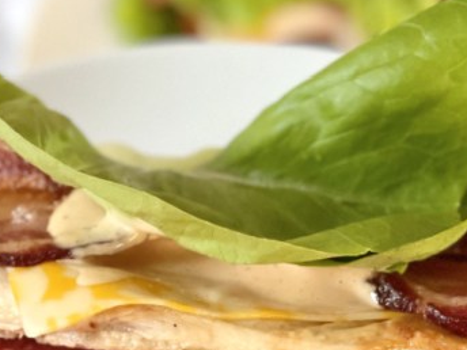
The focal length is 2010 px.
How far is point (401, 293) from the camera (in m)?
0.427
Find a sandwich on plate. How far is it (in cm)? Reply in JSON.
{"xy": [250, 331], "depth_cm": 42.4}
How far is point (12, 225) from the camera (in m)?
0.451
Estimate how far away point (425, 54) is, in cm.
44.2
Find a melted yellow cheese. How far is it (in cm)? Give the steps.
Position in the image: (185, 288)
Endpoints: (10, 288), (372, 290)
Span in the image = √((372 − 10)² + (290 − 288)²) = 362 px
True span ≈ 7.8 cm
Depth = focal length × true span / span in the image = 2010 × 7.8 / 362 = 43.3 cm
